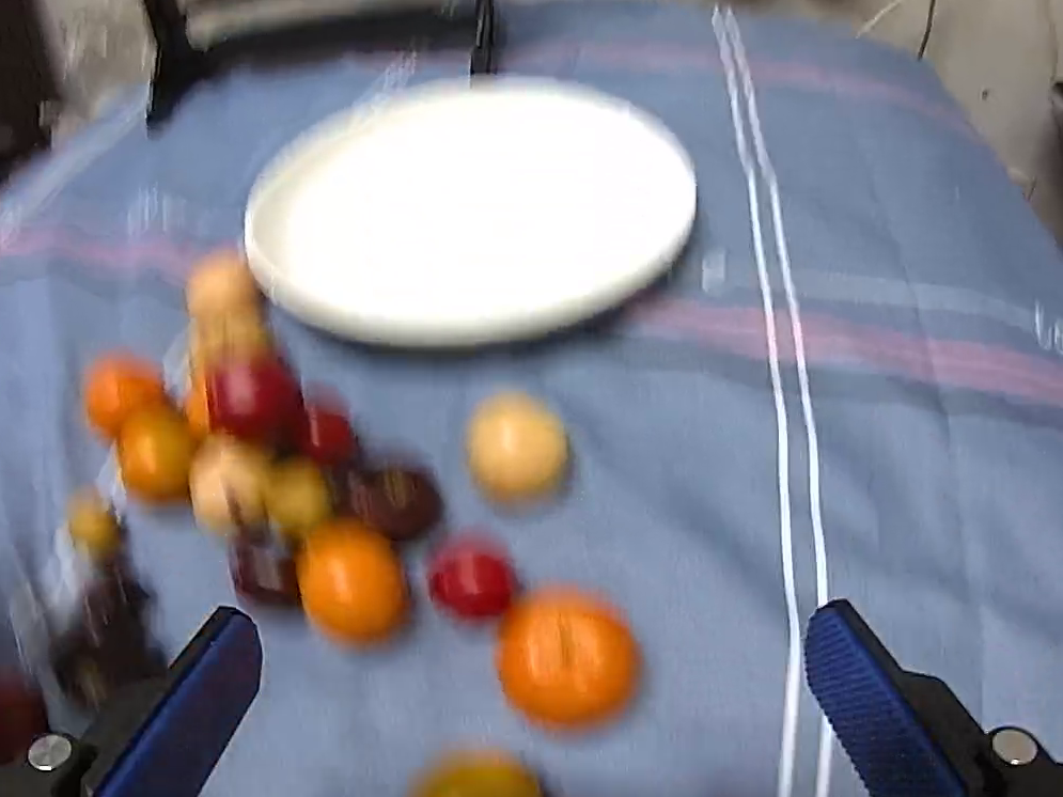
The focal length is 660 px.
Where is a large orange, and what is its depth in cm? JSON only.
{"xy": [568, 657], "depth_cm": 18.5}
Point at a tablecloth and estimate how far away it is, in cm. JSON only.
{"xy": [919, 473], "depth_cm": 24.7}
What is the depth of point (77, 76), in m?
1.154
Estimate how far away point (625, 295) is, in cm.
32.4
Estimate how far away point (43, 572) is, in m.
0.231
